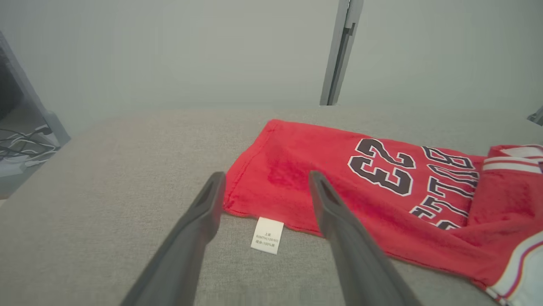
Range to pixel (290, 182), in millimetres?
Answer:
250 mm
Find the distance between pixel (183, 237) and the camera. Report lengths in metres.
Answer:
0.069 m
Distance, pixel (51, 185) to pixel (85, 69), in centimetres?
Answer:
54.1 cm
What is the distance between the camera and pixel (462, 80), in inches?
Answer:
29.0 in
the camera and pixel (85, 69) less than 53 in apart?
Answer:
yes
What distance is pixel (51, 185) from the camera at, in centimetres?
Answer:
25.7 cm
